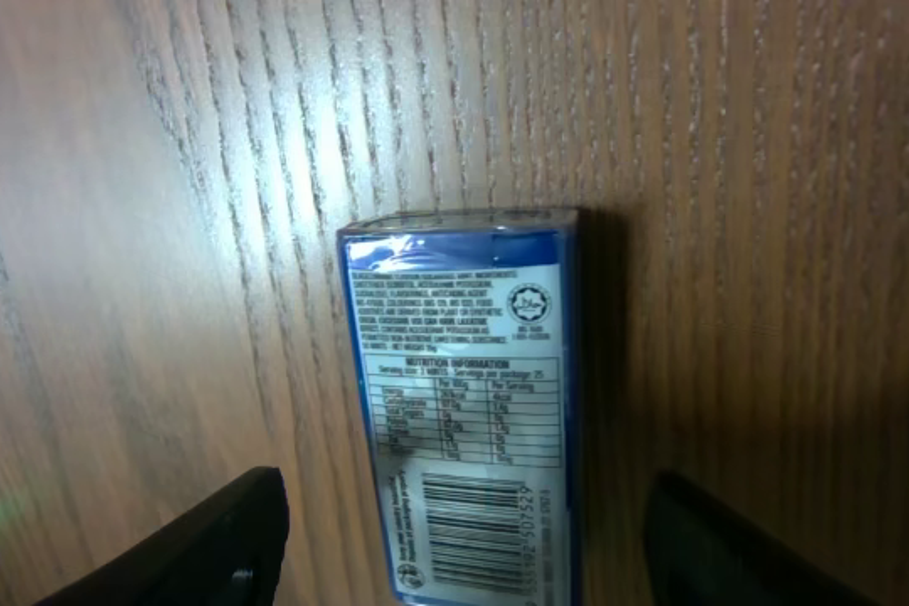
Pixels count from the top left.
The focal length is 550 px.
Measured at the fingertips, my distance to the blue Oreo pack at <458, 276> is 3.9 centimeters.
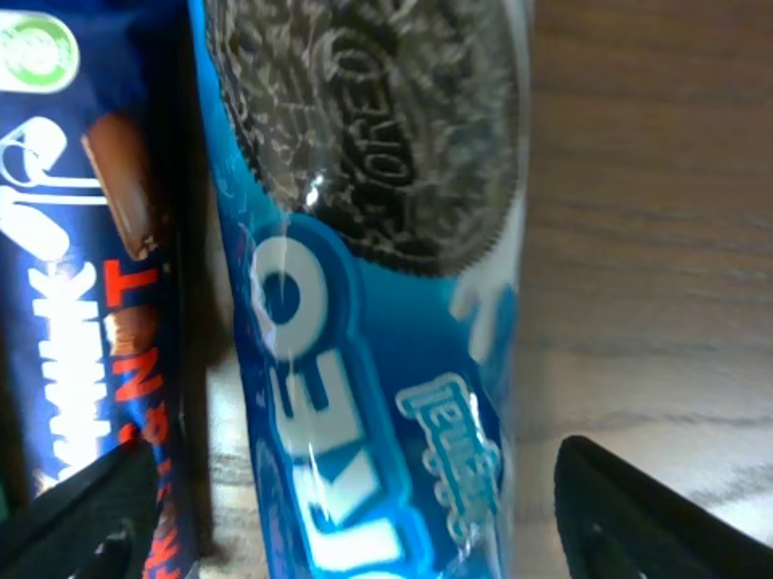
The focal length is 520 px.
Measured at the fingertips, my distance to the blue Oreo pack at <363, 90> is 6.8 centimeters.
